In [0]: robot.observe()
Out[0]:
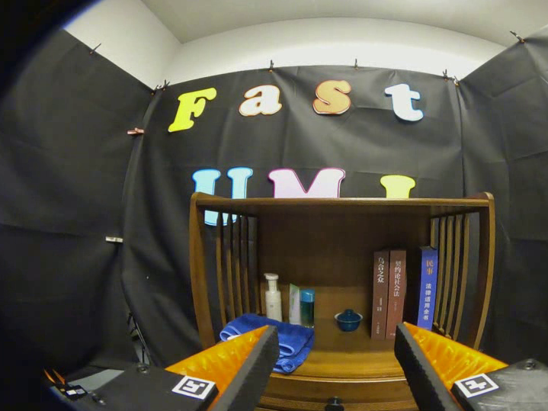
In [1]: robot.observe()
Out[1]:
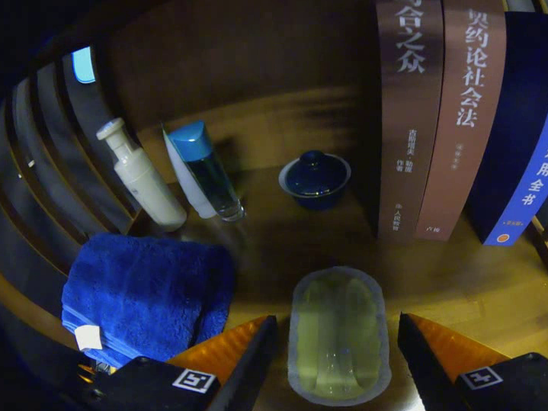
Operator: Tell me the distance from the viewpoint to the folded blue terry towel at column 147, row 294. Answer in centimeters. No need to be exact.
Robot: 18 centimetres
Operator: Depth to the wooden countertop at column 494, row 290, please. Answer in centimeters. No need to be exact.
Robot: 14 centimetres
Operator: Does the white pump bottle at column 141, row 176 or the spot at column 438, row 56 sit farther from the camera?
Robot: the white pump bottle at column 141, row 176
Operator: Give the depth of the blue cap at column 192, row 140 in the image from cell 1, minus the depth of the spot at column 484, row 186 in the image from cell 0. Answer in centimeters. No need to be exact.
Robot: -62 centimetres
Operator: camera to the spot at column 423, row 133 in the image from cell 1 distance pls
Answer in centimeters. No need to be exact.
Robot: 13 centimetres
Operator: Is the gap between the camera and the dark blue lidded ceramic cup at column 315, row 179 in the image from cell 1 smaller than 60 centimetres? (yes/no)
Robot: yes
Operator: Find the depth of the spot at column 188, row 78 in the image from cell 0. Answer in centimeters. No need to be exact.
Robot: 143 centimetres
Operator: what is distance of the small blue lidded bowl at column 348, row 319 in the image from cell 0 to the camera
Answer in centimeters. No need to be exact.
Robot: 57 centimetres
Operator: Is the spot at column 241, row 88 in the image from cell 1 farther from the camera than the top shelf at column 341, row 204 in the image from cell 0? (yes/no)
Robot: no
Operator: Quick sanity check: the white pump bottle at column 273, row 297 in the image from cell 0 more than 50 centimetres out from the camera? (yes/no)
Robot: yes
